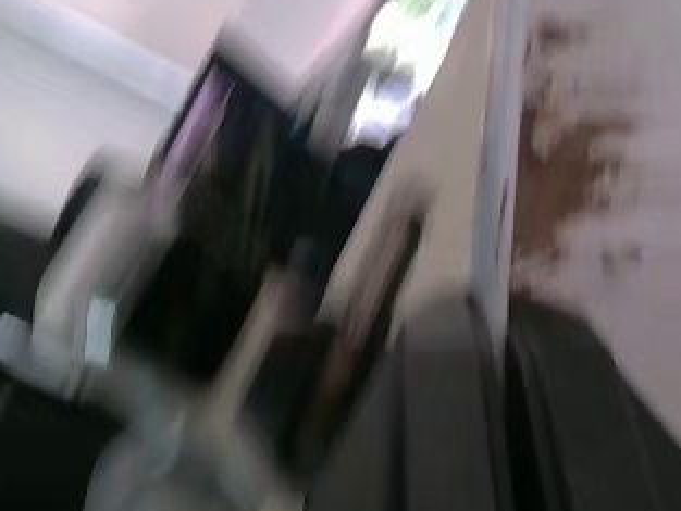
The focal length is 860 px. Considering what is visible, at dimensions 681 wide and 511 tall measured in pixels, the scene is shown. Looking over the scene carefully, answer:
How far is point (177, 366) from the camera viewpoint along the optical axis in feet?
0.759

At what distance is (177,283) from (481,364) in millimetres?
160

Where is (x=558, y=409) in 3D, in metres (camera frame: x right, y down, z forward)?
(0.018, 0.013, 0.070)

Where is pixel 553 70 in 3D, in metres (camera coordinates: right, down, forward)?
(0.029, -0.025, 0.115)

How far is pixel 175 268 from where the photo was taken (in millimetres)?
222

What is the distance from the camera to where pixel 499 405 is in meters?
0.075

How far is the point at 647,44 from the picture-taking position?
0.378ft

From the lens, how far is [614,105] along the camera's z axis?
11.5cm

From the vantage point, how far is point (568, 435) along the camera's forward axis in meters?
0.068

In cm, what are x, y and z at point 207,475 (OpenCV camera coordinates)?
(-4.9, 8.1, 32.3)

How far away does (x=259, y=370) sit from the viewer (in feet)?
0.786

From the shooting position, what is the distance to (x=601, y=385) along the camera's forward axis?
0.072m

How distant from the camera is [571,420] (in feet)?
0.228
